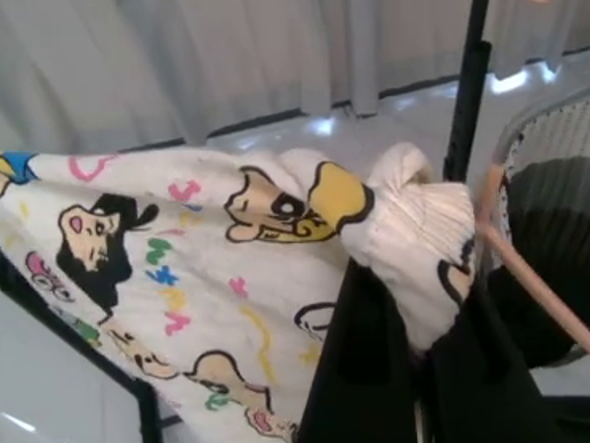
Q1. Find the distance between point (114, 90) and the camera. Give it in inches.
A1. About 59.9in from the camera.

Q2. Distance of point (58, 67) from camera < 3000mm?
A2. yes

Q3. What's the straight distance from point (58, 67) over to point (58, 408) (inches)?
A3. 33.6in

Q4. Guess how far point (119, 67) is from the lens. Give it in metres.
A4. About 1.471m.

